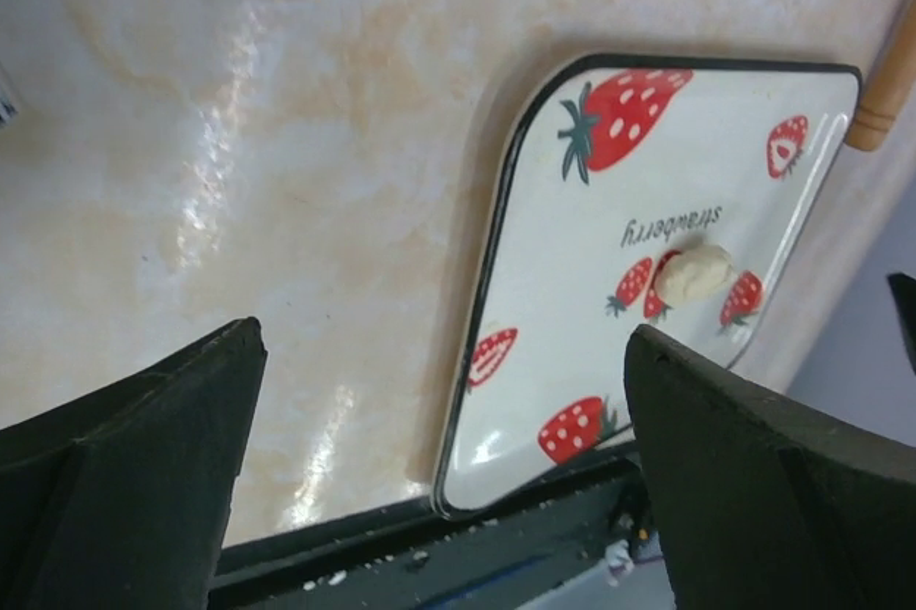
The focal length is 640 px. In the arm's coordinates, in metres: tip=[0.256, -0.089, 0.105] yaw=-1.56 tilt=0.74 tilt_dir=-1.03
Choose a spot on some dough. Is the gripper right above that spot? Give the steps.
Dough: at (696, 273)
Where the gripper would land: (265, 207)
Gap right in the picture: about 0.264 m
Gap up in the picture: about -0.114 m
Picture right, in the arm's axes = (cos(yaw), sin(yaw)) = (cos(-1.56), sin(-1.56)) = (0.011, -1.000)
Picture up, in the arm's axes = (-sin(yaw), cos(yaw)) = (1.000, 0.011)
Move = gap right * picture right + gap up * picture up = 0.264 * (0.011, -1.000) + (-0.114) * (1.000, 0.011) = (-0.111, -0.265) m
Target = tip + move = (0.256, -0.089) + (-0.111, -0.265) = (0.145, -0.354) m
Distance to move = sqrt((-0.111)^2 + (-0.265)^2) = 0.287 m
Lined up (within 0.02 m)? 0.287 >= 0.02, so no
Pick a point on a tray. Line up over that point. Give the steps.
Tray: at (670, 156)
Where the gripper would land: (265, 207)
Gap right in the picture: about 0.236 m
Gap up in the picture: about -0.036 m, ignoring height (the point only appears above the landing spot because of the viewpoint)
Picture right, in the arm's axes = (cos(yaw), sin(yaw)) = (cos(-1.56), sin(-1.56)) = (0.011, -1.000)
Picture up, in the arm's axes = (-sin(yaw), cos(yaw)) = (1.000, 0.011)
Move = gap right * picture right + gap up * picture up = 0.236 * (0.011, -1.000) + (-0.036) * (1.000, 0.011) = (-0.033, -0.236) m
Target = tip + move = (0.256, -0.089) + (-0.033, -0.236) = (0.223, -0.325) m
Distance to move = sqrt((-0.033)^2 + (-0.236)^2) = 0.238 m
Lined up before moving (within 0.02 m)? 0.238 >= 0.02, so no
